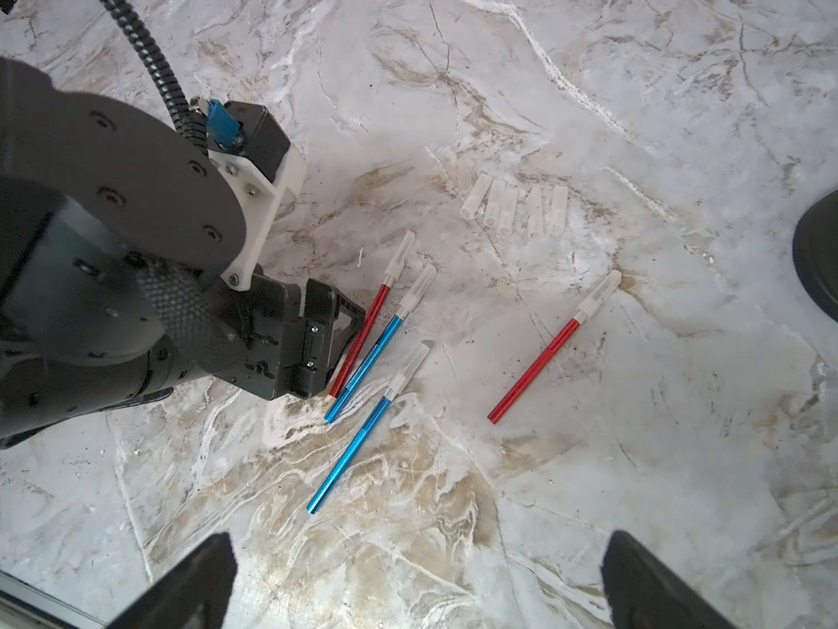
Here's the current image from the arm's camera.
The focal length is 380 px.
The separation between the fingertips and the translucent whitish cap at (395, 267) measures 25.4 cm.
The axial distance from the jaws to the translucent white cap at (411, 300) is 22.6 cm.
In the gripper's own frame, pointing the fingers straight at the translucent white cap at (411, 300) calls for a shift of 1.0 cm left and 2.5 cm down.
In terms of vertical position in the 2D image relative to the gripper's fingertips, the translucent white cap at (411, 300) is further up.
